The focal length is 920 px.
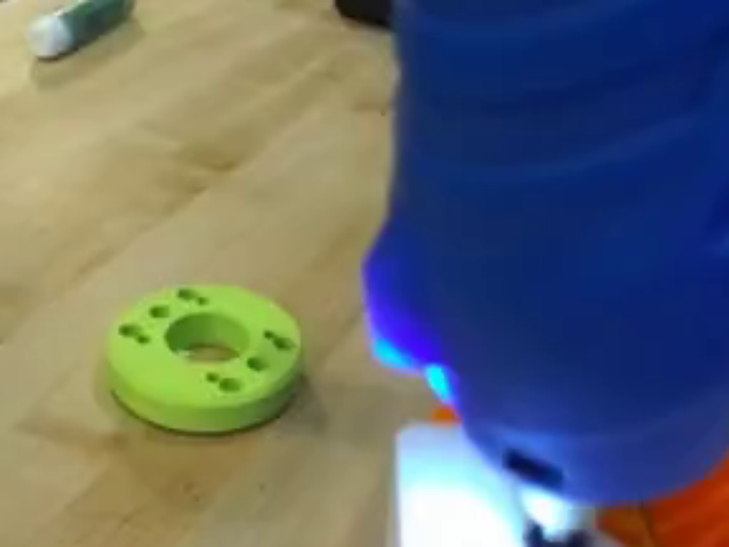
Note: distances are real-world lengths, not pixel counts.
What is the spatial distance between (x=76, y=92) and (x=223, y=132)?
11.7 centimetres

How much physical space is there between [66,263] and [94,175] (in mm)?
98

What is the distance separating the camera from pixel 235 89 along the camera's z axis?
0.702m

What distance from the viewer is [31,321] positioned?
44.1 centimetres

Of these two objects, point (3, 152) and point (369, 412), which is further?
point (3, 152)

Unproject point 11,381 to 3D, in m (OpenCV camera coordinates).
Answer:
(-0.156, 0.048, 0.403)

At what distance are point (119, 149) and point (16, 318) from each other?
0.614 ft

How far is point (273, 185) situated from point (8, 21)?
0.332 m

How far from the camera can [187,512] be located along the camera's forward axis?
1.160ft

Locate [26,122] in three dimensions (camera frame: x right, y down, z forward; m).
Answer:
(-0.226, -0.101, 0.617)

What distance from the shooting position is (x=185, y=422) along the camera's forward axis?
38.4 centimetres

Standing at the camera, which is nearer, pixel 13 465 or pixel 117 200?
pixel 13 465

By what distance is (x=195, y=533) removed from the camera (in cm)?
34.6

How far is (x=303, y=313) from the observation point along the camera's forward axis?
47.3 cm

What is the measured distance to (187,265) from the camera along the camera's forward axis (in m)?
0.496

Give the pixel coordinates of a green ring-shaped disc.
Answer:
(205, 354)

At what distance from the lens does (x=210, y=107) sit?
67.0cm
